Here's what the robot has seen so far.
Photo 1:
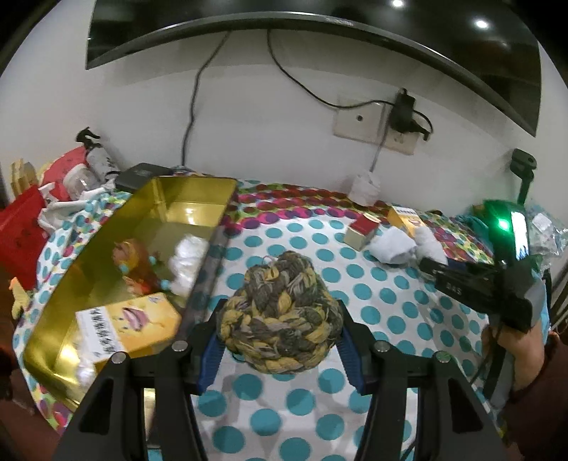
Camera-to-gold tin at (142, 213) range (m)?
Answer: 0.291
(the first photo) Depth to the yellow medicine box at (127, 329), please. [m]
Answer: 0.124
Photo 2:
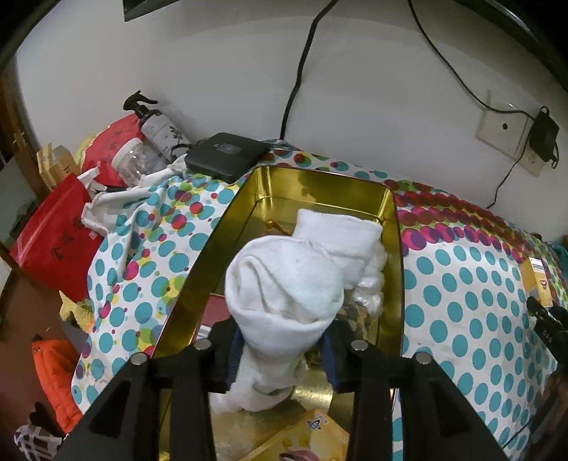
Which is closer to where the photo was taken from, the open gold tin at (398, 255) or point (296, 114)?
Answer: open gold tin at (398, 255)
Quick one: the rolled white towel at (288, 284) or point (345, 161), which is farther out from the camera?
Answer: point (345, 161)
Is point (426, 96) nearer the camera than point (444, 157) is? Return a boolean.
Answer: true
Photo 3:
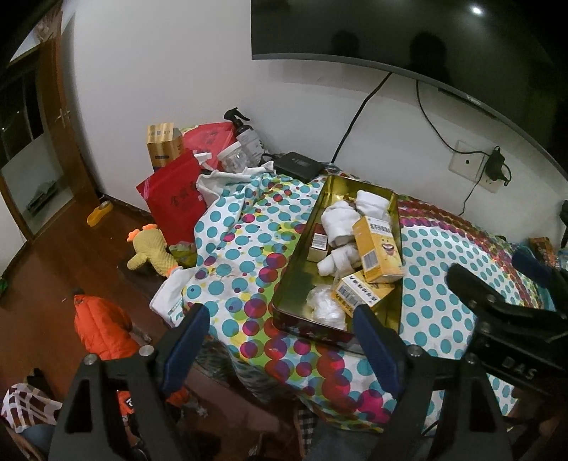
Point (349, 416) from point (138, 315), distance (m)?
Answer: 1.046
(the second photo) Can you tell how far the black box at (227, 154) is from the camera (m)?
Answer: 0.311
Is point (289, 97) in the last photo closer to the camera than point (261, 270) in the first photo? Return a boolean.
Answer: false
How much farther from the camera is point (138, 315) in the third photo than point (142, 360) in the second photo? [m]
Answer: 0.813
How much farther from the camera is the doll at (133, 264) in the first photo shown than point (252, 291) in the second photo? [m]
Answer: 0.081
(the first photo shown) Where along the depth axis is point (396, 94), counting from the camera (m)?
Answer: 0.287
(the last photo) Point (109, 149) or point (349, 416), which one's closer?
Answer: point (349, 416)
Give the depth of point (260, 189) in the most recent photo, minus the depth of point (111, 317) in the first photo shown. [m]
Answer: 0.385
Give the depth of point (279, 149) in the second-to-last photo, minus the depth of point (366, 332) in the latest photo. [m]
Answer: 0.243
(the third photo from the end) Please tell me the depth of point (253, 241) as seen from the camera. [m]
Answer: 0.290
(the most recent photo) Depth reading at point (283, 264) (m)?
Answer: 0.344
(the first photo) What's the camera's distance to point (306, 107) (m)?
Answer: 0.335
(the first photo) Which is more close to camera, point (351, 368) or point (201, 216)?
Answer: point (351, 368)
